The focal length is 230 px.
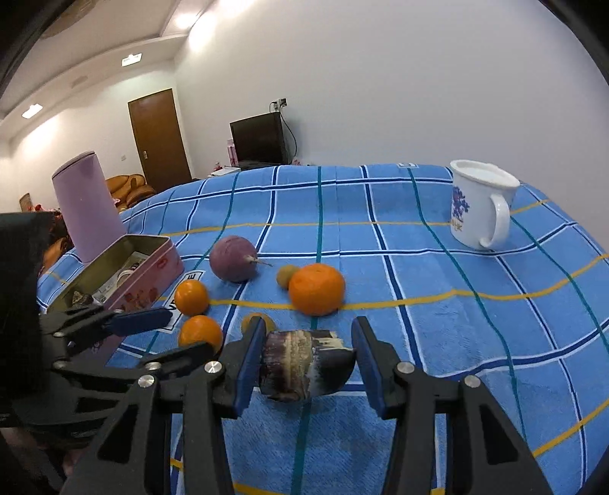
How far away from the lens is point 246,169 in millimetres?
2112

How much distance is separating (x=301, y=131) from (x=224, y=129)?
1.359m

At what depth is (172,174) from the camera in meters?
3.691

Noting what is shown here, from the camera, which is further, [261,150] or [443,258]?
[261,150]

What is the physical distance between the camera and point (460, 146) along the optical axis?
0.867m

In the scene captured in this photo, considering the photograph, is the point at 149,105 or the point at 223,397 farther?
the point at 149,105

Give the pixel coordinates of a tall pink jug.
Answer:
(86,211)

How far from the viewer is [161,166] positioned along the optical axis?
3.477 meters

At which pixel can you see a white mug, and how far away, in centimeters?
(478, 204), 21.1 centimeters

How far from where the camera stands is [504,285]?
18.5 centimetres

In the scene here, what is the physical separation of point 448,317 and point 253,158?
216.3 cm

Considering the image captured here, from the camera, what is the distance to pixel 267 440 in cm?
11.2

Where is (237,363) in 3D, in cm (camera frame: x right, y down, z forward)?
(-2.6, 3.8, 7.9)

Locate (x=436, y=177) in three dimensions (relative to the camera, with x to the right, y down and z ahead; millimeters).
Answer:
(213, -139, 325)

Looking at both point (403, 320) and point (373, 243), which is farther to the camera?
point (373, 243)

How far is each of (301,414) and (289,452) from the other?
0.091ft

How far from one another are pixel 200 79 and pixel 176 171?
1982 mm

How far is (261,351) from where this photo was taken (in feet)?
0.336

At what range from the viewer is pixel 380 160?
50.08 inches
